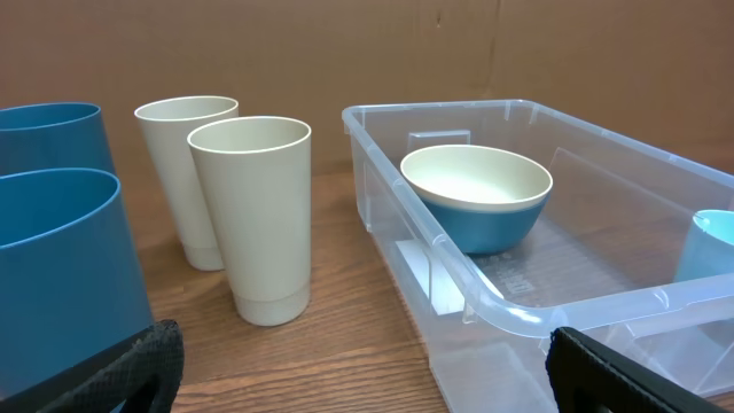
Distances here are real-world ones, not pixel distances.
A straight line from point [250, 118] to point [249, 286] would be 5.5 inches long.
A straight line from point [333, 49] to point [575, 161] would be 14.2 inches long.
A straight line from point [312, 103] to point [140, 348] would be 21.0 inches long.
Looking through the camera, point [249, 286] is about 12.1 inches away.
